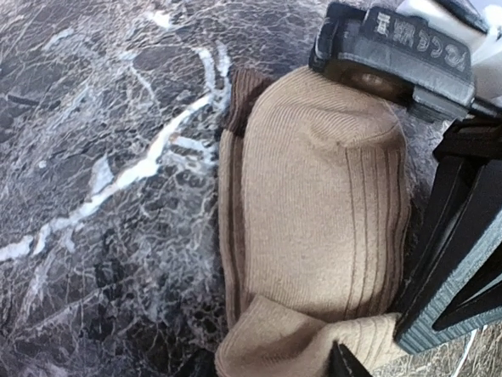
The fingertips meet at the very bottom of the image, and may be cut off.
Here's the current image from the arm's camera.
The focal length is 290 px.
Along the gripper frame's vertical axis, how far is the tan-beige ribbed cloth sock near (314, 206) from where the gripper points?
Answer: In the end effector's frame, the vertical correction needed to align with the tan-beige ribbed cloth sock near (314, 206) is 4.2 centimeters up.
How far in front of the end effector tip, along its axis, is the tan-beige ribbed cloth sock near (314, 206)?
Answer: The tan-beige ribbed cloth sock near (314, 206) is 3.8 centimeters ahead.
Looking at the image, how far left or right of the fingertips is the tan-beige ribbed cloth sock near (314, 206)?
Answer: It comes to 1.6 centimeters right.
